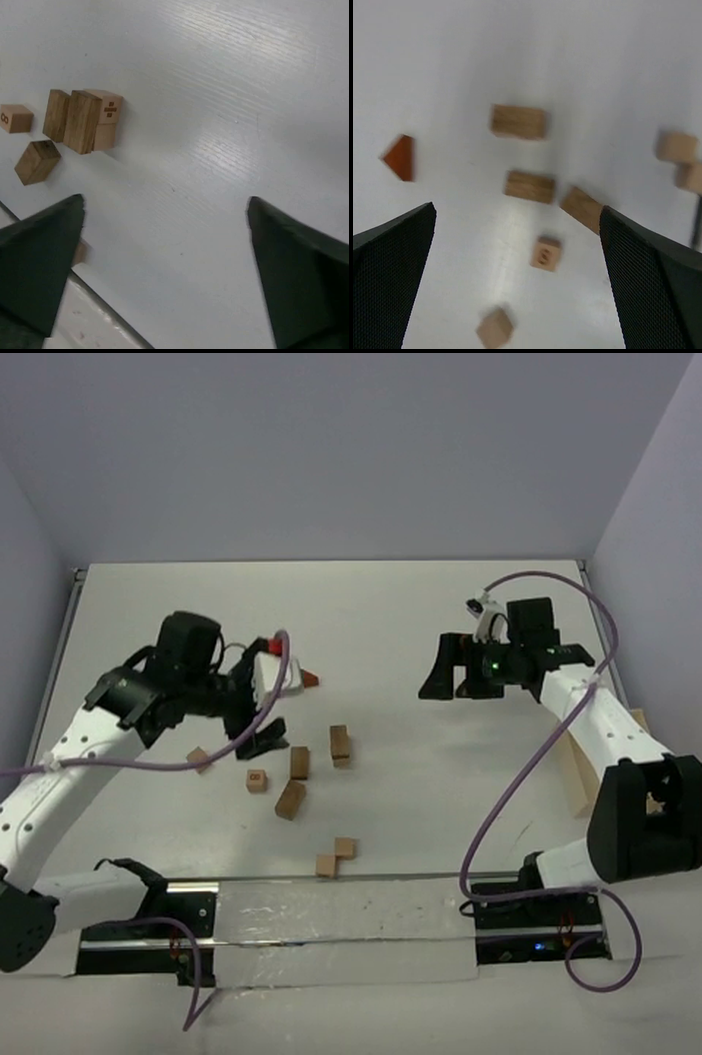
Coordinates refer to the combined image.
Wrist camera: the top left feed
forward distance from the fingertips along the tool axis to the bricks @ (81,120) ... 5.5in
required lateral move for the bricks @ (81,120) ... left
